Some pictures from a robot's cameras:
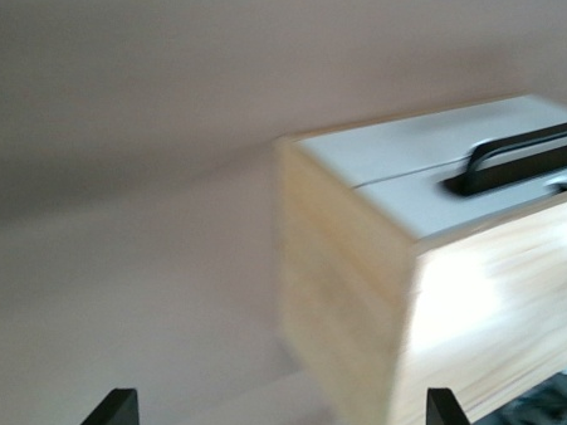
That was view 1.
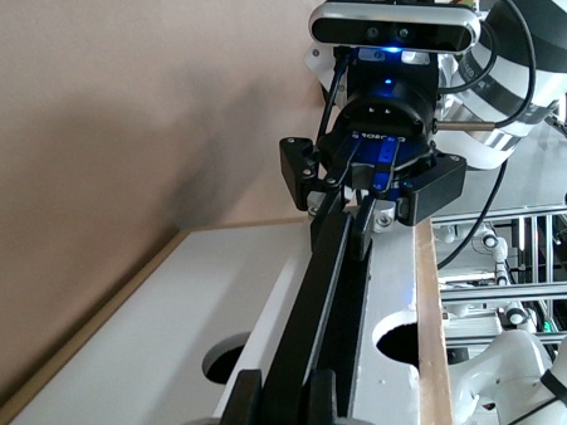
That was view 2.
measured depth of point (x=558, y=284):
150.8cm
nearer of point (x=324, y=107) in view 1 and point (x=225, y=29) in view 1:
Point (x=225, y=29) in view 1
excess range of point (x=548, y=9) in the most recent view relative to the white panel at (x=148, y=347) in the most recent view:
10.9cm
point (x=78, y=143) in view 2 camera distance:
31.7cm
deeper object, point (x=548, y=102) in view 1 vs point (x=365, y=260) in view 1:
Point (x=548, y=102) in view 1
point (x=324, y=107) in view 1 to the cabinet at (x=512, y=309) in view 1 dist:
25.2cm
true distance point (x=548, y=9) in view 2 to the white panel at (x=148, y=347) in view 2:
40.7cm
